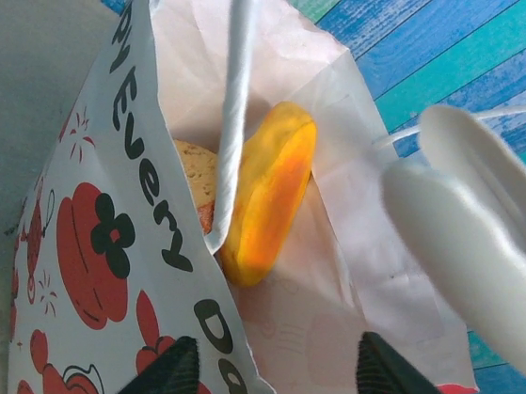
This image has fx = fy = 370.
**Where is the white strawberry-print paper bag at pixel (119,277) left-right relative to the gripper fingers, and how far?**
Left by 57 mm.

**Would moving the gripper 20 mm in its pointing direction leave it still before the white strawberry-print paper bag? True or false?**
True.

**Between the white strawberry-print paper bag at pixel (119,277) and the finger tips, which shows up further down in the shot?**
The finger tips.

